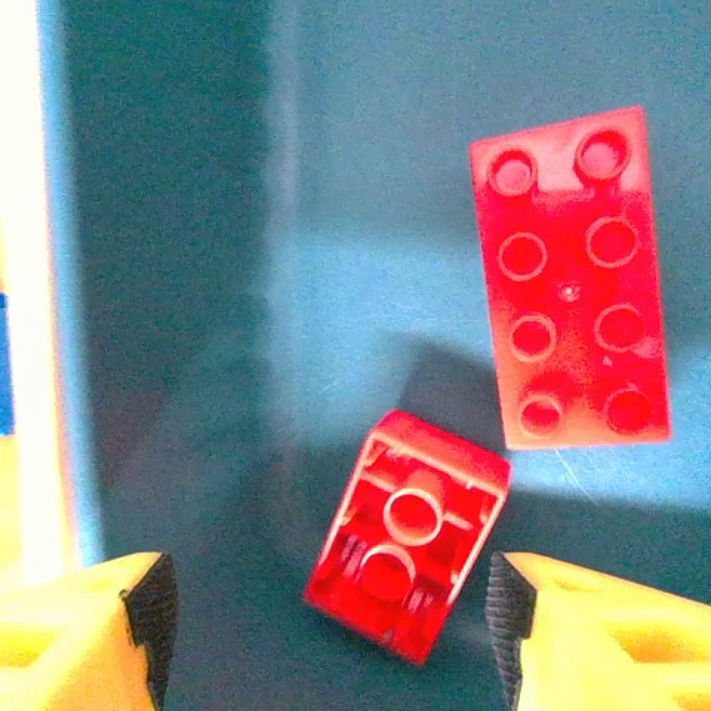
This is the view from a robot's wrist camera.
Input: Turning the picture a quarter turn counterclockwise, is the long red lego at 571,279 then above or below the small red lego at 408,533?
Output: Above
Input: If the small red lego at 408,533 and the long red lego at 571,279 swapped places, would the small red lego at 408,533 end up farther right in the picture?
Output: Yes
